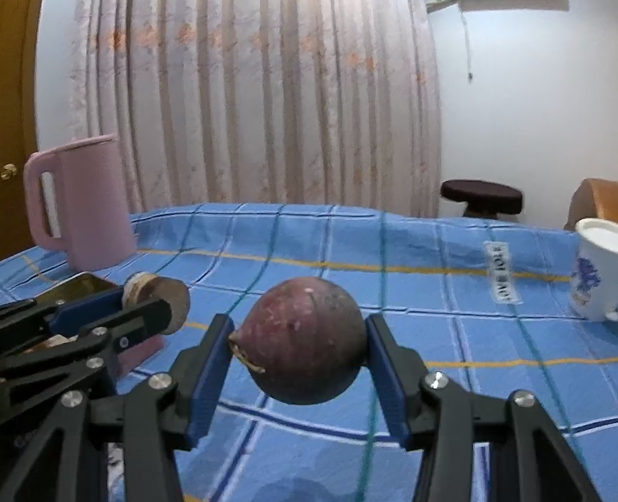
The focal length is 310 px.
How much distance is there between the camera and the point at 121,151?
0.895 meters

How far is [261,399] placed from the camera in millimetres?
206

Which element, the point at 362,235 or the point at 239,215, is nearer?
the point at 362,235

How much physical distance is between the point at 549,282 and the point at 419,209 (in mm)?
2114

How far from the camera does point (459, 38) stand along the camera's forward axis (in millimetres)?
1870

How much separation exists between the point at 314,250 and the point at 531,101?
237.4cm

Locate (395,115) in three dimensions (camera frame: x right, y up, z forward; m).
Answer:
(0.595, 0.915, 1.914)

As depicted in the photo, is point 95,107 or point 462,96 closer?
point 95,107

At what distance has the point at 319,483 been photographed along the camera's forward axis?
0.142 m

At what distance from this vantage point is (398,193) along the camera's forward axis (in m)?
2.115

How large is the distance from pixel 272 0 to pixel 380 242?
4.493 ft

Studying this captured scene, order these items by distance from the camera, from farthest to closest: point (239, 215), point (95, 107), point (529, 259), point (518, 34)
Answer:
point (518, 34), point (95, 107), point (239, 215), point (529, 259)

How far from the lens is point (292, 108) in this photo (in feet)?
4.517

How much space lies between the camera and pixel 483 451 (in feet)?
0.463

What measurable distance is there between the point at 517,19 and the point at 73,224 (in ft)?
9.307

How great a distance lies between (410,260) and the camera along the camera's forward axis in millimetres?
377

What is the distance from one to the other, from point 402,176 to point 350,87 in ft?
2.540

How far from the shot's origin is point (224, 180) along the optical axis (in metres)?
1.249

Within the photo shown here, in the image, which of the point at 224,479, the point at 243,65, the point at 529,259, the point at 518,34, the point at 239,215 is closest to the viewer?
the point at 224,479

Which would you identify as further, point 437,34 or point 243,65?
point 437,34

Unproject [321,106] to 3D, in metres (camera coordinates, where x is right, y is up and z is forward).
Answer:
(0.070, 0.722, 1.447)

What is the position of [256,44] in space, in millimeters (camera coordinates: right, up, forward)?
(-220, 894, 1121)

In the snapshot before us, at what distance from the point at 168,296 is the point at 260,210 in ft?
1.050
